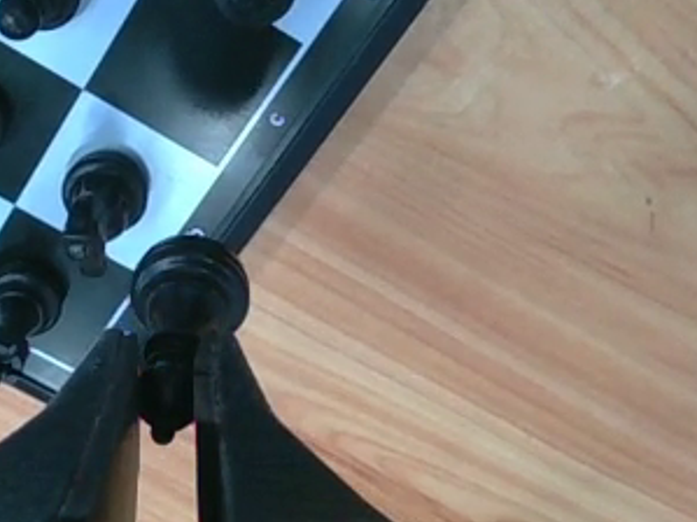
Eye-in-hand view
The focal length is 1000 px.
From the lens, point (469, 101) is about 0.220 m away.
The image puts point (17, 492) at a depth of 0.082 m.
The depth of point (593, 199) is 0.234 m.
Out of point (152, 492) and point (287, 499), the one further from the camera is point (152, 492).
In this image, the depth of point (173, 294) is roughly 0.156 m.
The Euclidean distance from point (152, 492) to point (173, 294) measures 0.134 m.
